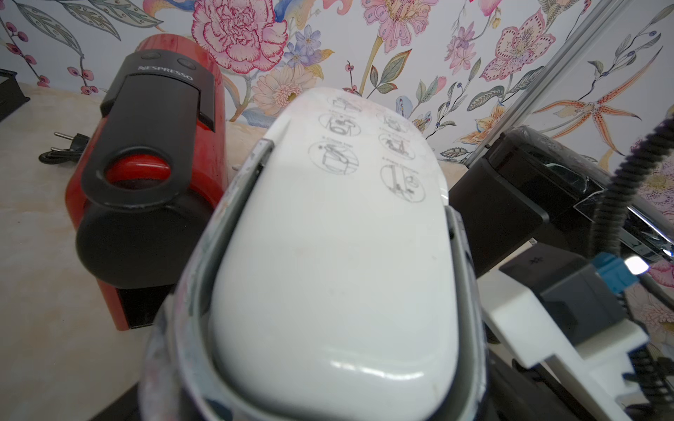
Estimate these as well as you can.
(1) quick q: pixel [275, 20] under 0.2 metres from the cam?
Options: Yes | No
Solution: No
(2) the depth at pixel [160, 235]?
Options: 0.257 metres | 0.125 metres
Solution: 0.125 metres
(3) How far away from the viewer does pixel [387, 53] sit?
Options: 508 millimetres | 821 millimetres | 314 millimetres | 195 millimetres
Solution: 508 millimetres
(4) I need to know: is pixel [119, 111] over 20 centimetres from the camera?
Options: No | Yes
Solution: No
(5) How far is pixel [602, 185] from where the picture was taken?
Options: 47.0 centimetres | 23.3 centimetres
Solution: 23.3 centimetres
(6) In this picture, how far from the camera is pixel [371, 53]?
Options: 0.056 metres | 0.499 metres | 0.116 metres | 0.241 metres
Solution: 0.499 metres
